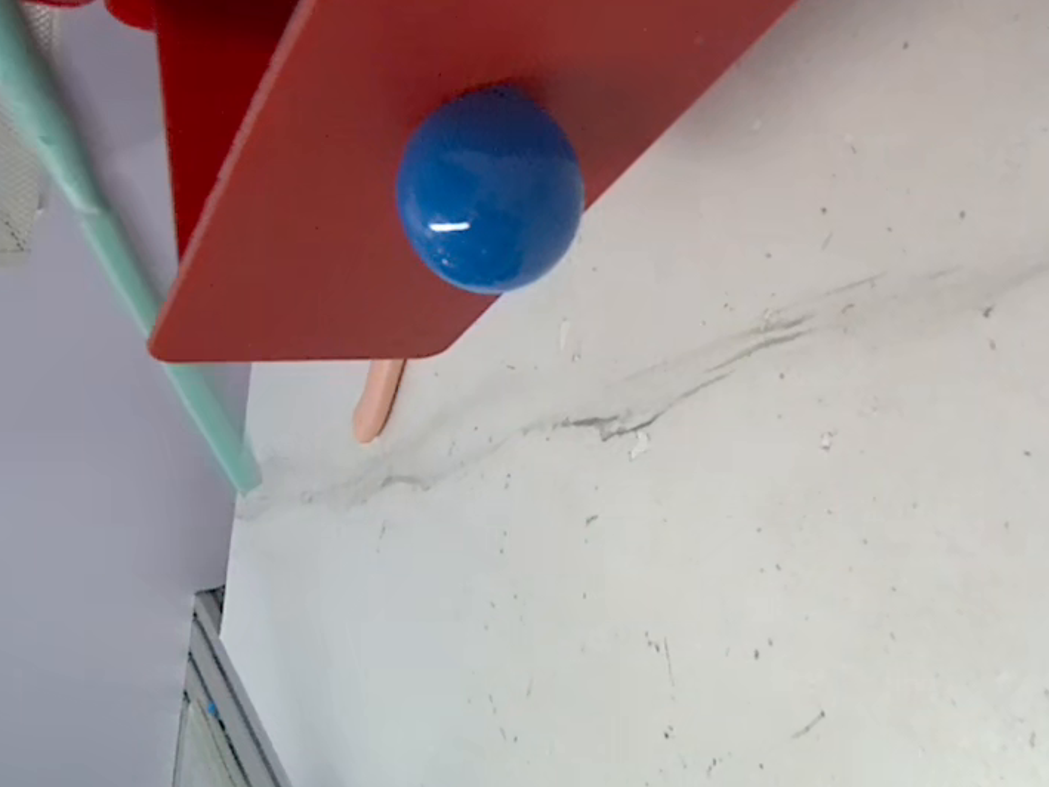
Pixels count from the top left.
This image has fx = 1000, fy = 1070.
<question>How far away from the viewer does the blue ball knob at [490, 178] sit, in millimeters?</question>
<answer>Around 152 millimeters.</answer>
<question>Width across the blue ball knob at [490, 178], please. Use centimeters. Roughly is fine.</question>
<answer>Around 3 centimeters across.</answer>
